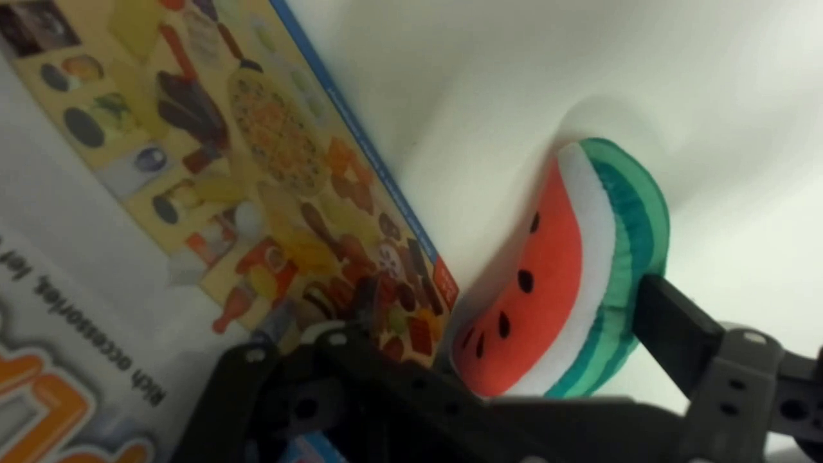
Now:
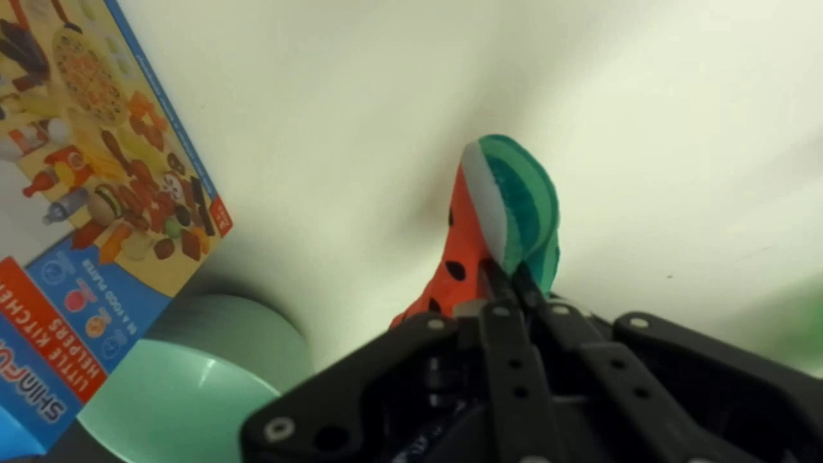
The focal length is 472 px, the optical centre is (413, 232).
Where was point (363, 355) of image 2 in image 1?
on the gripper
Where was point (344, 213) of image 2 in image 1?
hidden
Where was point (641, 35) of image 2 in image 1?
out of view
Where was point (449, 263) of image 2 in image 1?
moved
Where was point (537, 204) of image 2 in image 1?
moved
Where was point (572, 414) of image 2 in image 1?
on the gripper
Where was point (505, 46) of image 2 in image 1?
out of view
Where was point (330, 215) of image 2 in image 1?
hidden
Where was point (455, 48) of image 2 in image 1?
out of view
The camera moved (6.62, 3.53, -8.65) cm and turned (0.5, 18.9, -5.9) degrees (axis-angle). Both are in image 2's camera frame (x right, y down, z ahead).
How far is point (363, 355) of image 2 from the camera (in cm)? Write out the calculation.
Same point in image 1: it moves with the camera, so can't triangulate
Estimated depth ≈ 10.8 cm
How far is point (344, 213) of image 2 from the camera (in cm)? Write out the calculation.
Same point in image 1: hidden, so can't triangulate
Estimated depth ≈ 29.7 cm
